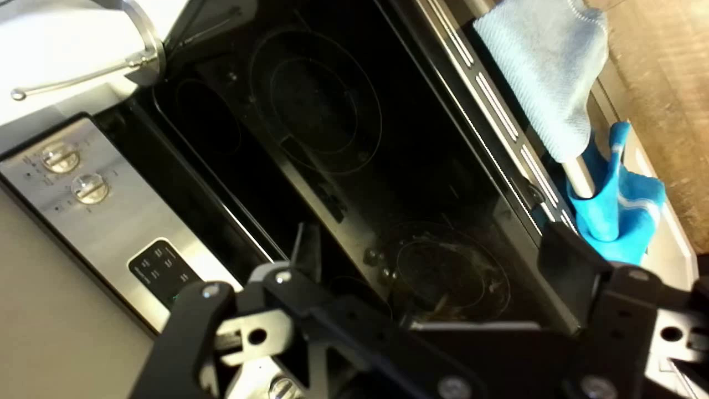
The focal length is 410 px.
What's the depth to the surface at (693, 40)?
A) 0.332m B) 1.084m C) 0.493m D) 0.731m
B) 1.084m
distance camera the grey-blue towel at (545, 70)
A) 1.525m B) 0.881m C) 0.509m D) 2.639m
C) 0.509m
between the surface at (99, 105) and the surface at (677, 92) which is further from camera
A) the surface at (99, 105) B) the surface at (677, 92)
B) the surface at (677, 92)
